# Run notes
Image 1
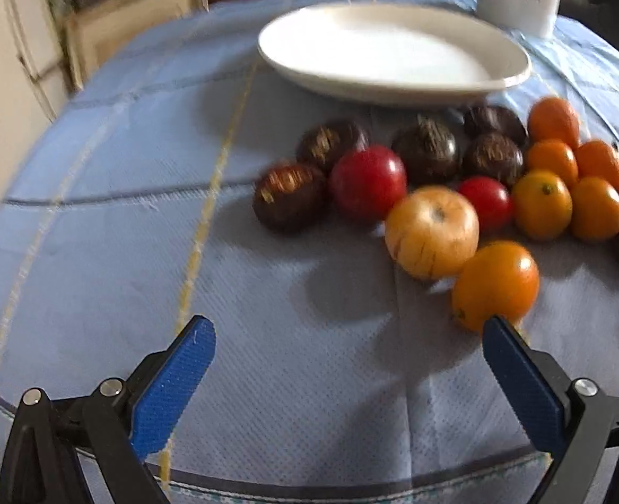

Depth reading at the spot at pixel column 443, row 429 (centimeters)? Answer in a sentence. The spot at pixel column 443, row 429 lies at roughly 10.6 centimetres from the camera.
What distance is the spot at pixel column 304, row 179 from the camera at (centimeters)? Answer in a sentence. From the viewpoint of this photo, the spot at pixel column 304, row 179 is 16.3 centimetres away.
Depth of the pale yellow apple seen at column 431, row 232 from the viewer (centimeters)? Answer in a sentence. The pale yellow apple seen at column 431, row 232 is at a depth of 12.4 centimetres.
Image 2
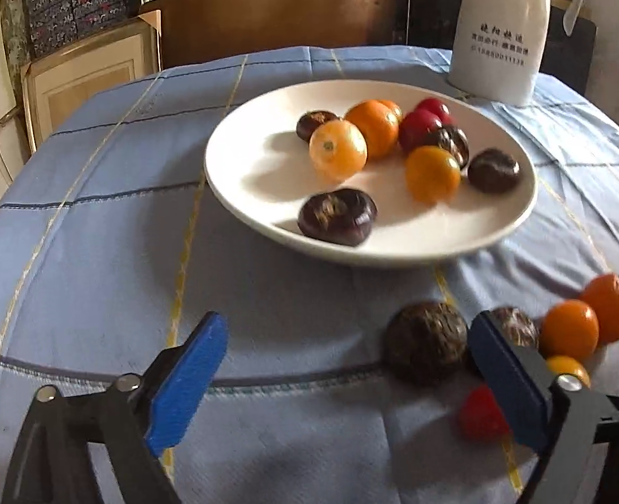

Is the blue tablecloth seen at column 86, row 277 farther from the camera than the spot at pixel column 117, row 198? No
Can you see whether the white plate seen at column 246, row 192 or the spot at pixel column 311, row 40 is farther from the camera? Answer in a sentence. Looking at the white plate seen at column 246, row 192 and the spot at pixel column 311, row 40, the one further back is the spot at pixel column 311, row 40.
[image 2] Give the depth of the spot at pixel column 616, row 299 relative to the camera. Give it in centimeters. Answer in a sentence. The camera sees the spot at pixel column 616, row 299 at a depth of 12.0 centimetres.
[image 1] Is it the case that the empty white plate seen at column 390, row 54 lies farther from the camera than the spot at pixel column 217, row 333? Yes
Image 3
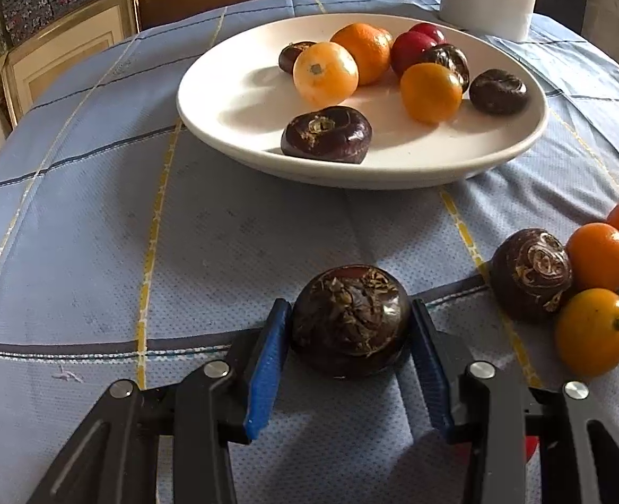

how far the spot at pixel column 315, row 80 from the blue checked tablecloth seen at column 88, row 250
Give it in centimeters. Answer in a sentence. The 3D distance between the spot at pixel column 315, row 80 and the blue checked tablecloth seen at column 88, row 250 comes to 17.2 centimetres.
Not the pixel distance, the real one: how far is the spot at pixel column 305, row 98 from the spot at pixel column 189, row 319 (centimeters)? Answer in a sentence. Measured in 3D, the distance from the spot at pixel column 305, row 98 to the spot at pixel column 189, row 319 is 14.8 centimetres.
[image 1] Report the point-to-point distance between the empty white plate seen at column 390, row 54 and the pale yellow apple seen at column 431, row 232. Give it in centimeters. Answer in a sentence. The straight-line distance between the empty white plate seen at column 390, row 54 and the pale yellow apple seen at column 431, row 232 is 24.4 centimetres.
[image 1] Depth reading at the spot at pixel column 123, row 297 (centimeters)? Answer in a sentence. Relative to the camera, the spot at pixel column 123, row 297 sits at a depth of 15.9 centimetres.
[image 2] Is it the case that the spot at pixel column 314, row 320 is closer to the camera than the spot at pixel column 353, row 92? Yes
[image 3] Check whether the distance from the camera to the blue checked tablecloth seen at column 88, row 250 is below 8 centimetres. No
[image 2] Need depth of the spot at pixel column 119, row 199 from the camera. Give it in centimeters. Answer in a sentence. The estimated depth of the spot at pixel column 119, row 199 from the camera is 25.2 centimetres.
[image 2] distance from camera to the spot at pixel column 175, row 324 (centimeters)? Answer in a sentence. The spot at pixel column 175, row 324 has a depth from the camera of 17.4 centimetres.
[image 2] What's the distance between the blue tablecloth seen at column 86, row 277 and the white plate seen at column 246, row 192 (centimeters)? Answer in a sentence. The actual distance between the blue tablecloth seen at column 86, row 277 and the white plate seen at column 246, row 192 is close to 13.5 centimetres.
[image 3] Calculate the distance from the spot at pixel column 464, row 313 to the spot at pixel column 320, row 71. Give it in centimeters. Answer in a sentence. The spot at pixel column 464, row 313 and the spot at pixel column 320, row 71 sit about 15.7 centimetres from each other.
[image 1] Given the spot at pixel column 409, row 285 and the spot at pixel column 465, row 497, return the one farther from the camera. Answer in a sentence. Looking at the spot at pixel column 409, row 285 and the spot at pixel column 465, row 497, the one further back is the spot at pixel column 409, row 285.
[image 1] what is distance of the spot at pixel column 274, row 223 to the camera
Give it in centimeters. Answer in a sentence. The z-distance from the camera to the spot at pixel column 274, row 223 is 16.3 centimetres.
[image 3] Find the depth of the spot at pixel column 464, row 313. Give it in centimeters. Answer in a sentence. The distance between the lens and the spot at pixel column 464, row 313 is 12.4 centimetres.
